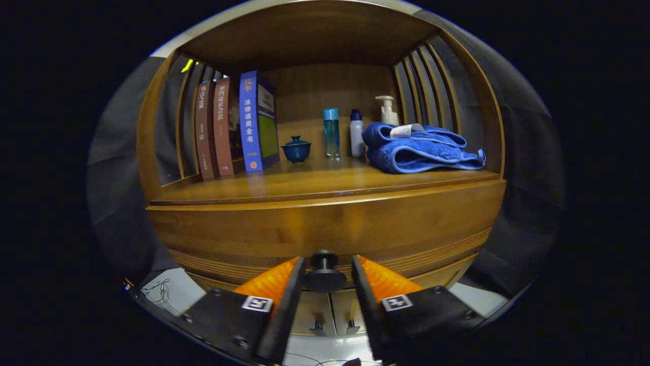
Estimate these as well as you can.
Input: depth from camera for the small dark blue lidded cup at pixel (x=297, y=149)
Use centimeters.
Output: About 35.4 centimeters
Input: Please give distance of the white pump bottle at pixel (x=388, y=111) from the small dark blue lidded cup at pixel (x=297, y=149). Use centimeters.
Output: About 24.5 centimeters
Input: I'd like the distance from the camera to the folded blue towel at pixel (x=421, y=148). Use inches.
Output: About 7.0 inches
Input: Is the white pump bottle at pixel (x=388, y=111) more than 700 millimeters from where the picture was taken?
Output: No
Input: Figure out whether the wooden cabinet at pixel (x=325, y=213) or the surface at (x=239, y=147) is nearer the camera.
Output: The wooden cabinet at pixel (x=325, y=213)
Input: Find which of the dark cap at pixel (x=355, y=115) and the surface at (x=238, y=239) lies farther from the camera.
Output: The dark cap at pixel (x=355, y=115)
